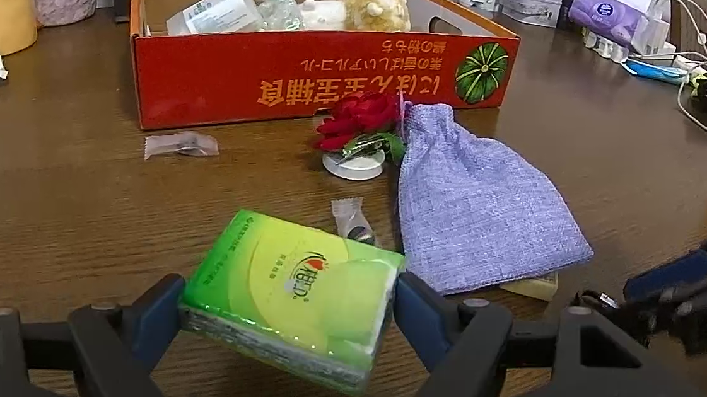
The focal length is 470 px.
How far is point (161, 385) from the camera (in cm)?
17.0
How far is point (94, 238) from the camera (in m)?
0.237
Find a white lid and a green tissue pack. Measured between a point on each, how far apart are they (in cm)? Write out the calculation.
White lid: at (352, 166), depth ≈ 29.5 cm
Green tissue pack: at (294, 293), depth ≈ 14.1 cm
Difference across the image ≈ 5.4 cm
Depth difference = 29.5 - 14.1 = 15.4 cm
Straight-line distance = √(difference across the image² + depth difference²) = √(5.4² + 15.4²) = 16.3 cm
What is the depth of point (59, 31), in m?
0.535
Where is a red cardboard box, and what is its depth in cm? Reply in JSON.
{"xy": [326, 79], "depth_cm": 34.9}
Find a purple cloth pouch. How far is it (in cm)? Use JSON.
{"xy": [477, 212], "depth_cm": 23.5}
